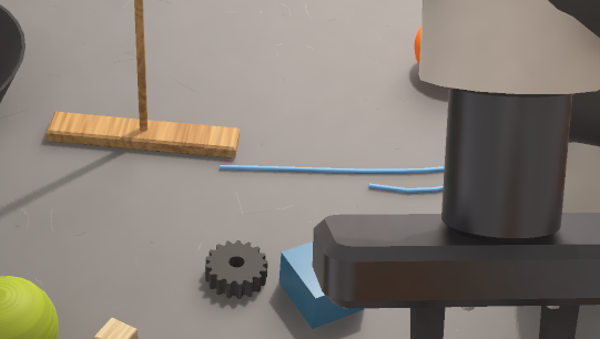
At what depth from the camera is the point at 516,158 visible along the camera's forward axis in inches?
15.71

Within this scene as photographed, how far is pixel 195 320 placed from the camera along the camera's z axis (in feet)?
2.468

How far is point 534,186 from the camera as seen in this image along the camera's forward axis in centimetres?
40.2

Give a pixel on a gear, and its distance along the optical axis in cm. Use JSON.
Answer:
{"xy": [236, 269], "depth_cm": 77.2}

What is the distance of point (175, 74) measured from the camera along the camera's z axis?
3.220 ft

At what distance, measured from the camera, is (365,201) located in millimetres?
864

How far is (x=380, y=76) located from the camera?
100.0 centimetres

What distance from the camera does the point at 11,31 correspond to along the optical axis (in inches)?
37.47
